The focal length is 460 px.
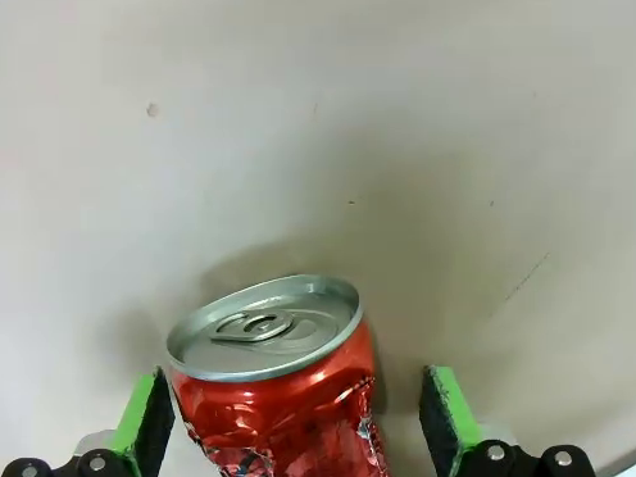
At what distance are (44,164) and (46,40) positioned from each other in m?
0.040

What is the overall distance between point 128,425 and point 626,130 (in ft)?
0.550

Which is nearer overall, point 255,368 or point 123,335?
point 255,368

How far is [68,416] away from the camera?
6.30 inches

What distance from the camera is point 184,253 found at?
137 mm

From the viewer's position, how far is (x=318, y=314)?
0.377 ft

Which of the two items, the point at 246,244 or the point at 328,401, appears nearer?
the point at 328,401

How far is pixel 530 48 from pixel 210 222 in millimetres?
107

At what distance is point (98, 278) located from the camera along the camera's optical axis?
14.0 centimetres

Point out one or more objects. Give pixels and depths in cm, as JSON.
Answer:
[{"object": "red can", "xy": [284, 396], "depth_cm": 10.1}]

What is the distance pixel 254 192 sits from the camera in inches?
5.17

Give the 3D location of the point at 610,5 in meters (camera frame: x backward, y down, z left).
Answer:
(-0.111, -0.072, -0.091)

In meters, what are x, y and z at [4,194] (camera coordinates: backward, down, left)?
(-0.131, -0.016, 0.105)

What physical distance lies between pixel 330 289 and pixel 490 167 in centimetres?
5.8

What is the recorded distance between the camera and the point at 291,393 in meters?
0.101

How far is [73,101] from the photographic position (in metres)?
0.123

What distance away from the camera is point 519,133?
0.125 metres
